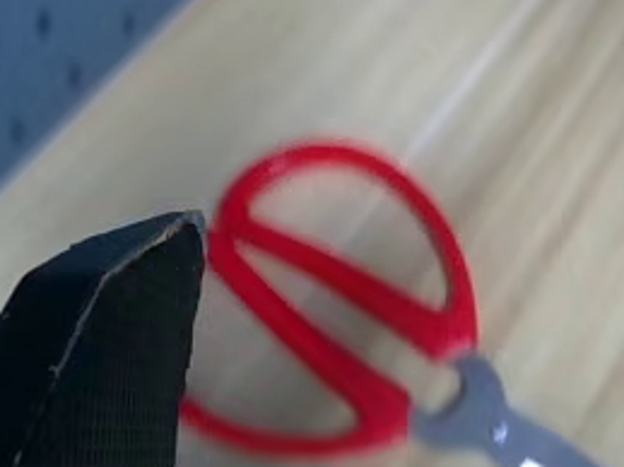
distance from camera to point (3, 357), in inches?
Roughly 2.9 in.
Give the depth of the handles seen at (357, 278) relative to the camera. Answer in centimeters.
Roughly 26.7 cm.
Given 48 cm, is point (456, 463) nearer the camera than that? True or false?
True.
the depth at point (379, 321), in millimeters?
Roughly 266 mm.
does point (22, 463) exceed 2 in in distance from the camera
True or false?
True.
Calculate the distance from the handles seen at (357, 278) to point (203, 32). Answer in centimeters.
Roughly 11.5 cm.
